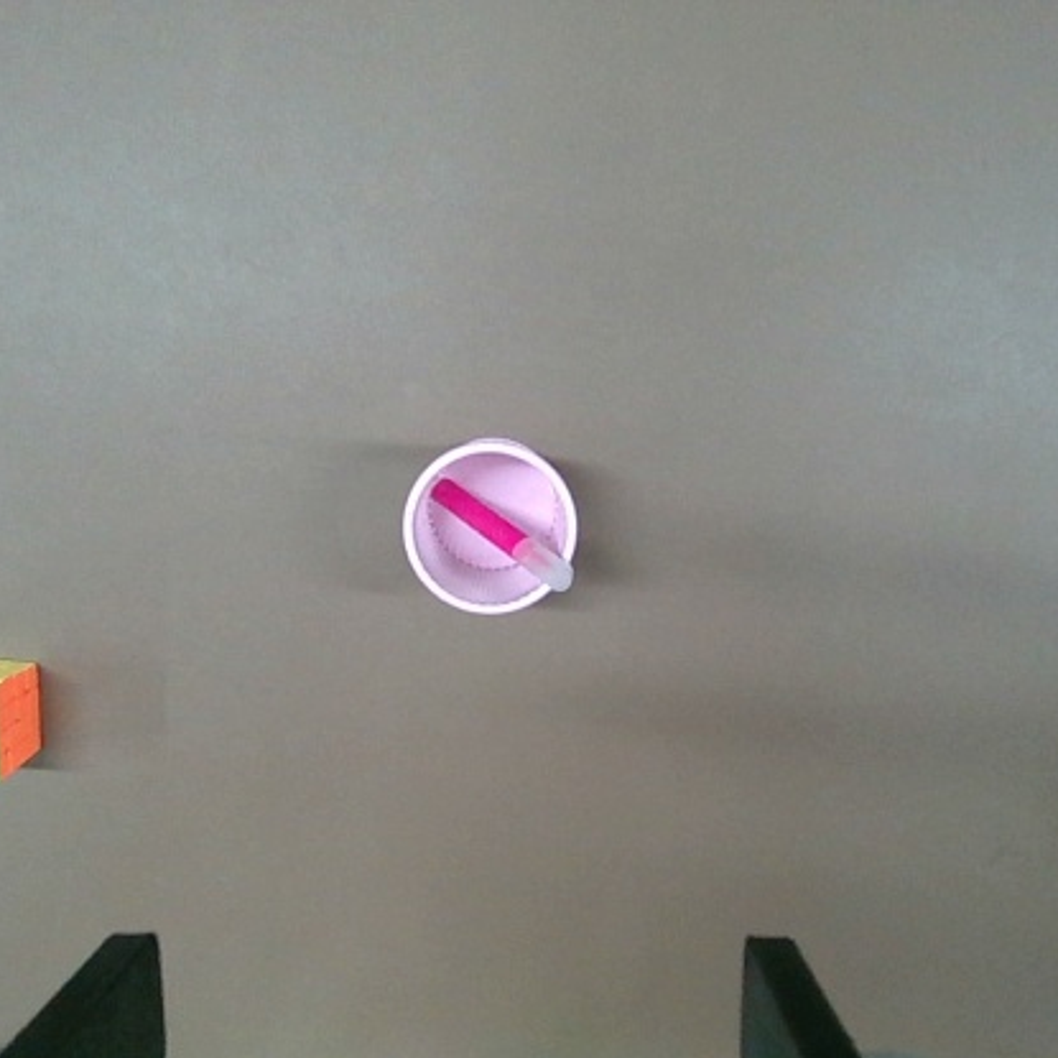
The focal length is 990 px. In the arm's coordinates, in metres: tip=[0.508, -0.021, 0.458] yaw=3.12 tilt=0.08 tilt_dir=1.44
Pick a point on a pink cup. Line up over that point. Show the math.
Pink cup: at (485, 574)
Spot straight below the gripper: (507, 598)
Gap right in the image ≈ -0.012 m
Gap up in the image ≈ 0.018 m
Image right, in the arm's axes = (cos(yaw), sin(yaw)) = (cos(3.12), sin(3.12)) = (-1.000, 0.022)
Image up, in the arm's axes = (-sin(yaw), cos(yaw)) = (-0.022, -1.000)
Move = gap right * image right + gap up * image up = -0.012 * (-1.000, 0.022) + 0.018 * (-0.022, -1.000) = (0.012, -0.018) m
New position = tip + move = (0.508, -0.021) + (0.012, -0.018) = (0.520, -0.039) m
Distance to move = sqrt(0.012^2 + (-0.018)^2) = 0.022 m
Lined up to begin with (within 0.02 m)? 0.022 >= 0.02, so no
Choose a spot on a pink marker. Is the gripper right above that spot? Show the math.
Pink marker: at (490, 523)
Spot straight below the gripper: (507, 598)
Gap right in the image ≈ -0.007 m
Gap up in the image ≈ 0.051 m
Image right, in the arm's axes = (cos(yaw), sin(yaw)) = (cos(3.12), sin(3.12)) = (-1.000, 0.022)
Image up, in the arm's axes = (-sin(yaw), cos(yaw)) = (-0.022, -1.000)
Move = gap right * image right + gap up * image up = -0.007 * (-1.000, 0.022) + 0.051 * (-0.022, -1.000) = (0.006, -0.051) m
New position = tip + move = (0.508, -0.021) + (0.006, -0.051) = (0.514, -0.072) m
Distance to move = sqrt(0.006^2 + (-0.051)^2) = 0.051 m
Lined up (within 0.02 m)? 0.051 >= 0.02, so no
